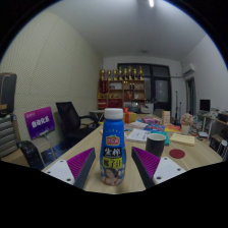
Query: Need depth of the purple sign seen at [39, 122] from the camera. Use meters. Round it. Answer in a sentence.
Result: The depth of the purple sign seen at [39, 122] is 0.94 meters.
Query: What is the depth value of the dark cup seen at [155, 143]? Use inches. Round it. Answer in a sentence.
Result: The dark cup seen at [155, 143] has a depth from the camera of 11 inches.
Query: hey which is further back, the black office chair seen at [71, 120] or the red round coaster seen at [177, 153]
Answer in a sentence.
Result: Given the black office chair seen at [71, 120] and the red round coaster seen at [177, 153], the farther one from the lens is the black office chair.
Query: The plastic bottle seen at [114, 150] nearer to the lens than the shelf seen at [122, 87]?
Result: Yes.
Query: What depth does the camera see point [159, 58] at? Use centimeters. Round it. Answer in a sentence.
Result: Point [159, 58] sits 293 centimeters from the camera.
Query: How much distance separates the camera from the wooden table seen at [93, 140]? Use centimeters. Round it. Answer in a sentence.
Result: The z-distance from the camera to the wooden table seen at [93, 140] is 51 centimeters.
